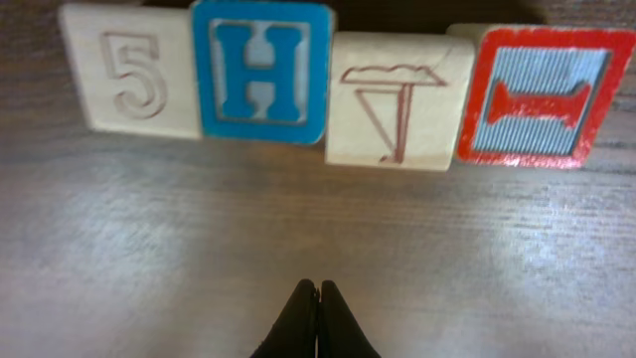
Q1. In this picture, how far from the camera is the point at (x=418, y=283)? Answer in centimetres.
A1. approx. 13.3cm

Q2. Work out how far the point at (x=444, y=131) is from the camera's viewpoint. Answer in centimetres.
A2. approx. 7.5cm

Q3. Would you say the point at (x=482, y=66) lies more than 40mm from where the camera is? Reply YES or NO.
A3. YES

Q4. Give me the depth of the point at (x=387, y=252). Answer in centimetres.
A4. approx. 12.8cm

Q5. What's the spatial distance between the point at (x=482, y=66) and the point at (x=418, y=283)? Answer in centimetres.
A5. approx. 9.4cm

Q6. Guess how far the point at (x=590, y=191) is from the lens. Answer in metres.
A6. approx. 0.109m

